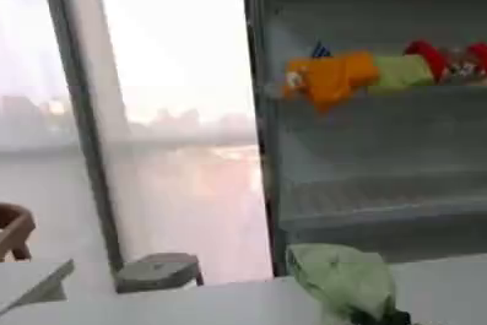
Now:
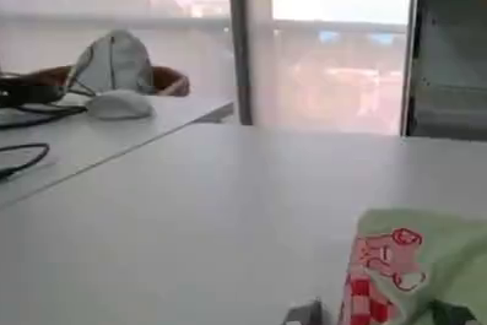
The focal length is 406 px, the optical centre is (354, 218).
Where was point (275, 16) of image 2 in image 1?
[132, 135]
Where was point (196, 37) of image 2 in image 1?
[42, 165]
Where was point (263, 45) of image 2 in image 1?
[120, 165]
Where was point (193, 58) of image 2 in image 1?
[40, 186]
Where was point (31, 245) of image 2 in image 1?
out of view
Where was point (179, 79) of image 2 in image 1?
[19, 216]
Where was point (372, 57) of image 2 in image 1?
[236, 162]
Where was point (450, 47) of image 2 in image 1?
[306, 149]
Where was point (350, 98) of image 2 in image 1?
[221, 204]
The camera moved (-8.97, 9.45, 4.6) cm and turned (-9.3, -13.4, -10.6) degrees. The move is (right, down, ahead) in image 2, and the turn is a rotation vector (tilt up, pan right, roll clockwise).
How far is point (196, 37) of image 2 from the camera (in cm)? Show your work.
Match in image 1: (42, 165)
Lens distortion: small
Without the rotation = (42, 165) rotated by (9.3, 13.4, 10.6) degrees = (181, 64)
Disparity in y = 64 - 37 = 27 px
Pixels from centre = 64 - 218 = -154 px
Depth = (focal length × move down - pixels from centre × move ahead) / disparity = (406 × 9.45 - (-154) × 4.6) / 27 = (3836.7 - (-708.4)) / 27 = 4545.1 / 27 = 168.3 cm
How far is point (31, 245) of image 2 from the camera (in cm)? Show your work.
Match in image 1: out of view, so can't triangulate
Depth by eye ≈ 28.6 cm
